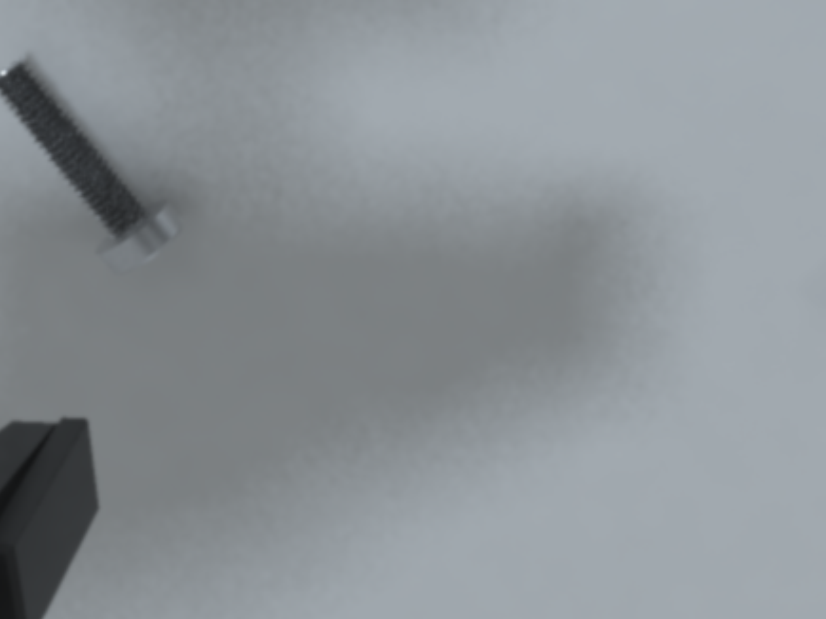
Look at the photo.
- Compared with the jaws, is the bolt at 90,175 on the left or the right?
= left
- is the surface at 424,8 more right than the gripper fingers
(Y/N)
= N
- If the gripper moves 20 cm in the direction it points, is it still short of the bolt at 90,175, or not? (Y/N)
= N
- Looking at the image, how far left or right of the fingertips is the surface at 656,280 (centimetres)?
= right by 3.0
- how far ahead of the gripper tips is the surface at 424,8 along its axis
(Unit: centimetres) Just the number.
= 11.0
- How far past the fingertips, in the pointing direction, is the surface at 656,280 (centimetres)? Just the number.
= 11.1
